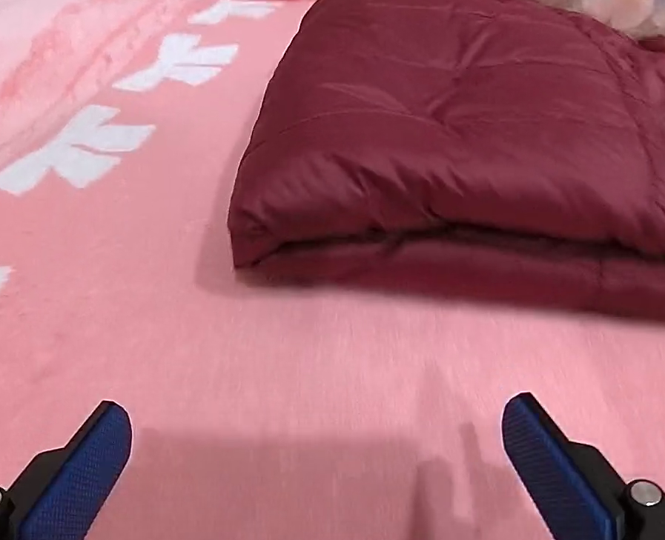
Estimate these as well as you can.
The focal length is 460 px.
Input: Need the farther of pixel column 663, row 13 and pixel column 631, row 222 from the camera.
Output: pixel column 663, row 13
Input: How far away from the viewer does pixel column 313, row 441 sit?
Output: around 14cm
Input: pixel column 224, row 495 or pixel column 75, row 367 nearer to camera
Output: pixel column 224, row 495
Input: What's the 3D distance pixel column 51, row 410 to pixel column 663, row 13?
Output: around 72cm
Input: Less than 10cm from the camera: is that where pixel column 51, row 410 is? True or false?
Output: false
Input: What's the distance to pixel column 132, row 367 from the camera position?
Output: around 15cm
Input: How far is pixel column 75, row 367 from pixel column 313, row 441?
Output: around 10cm
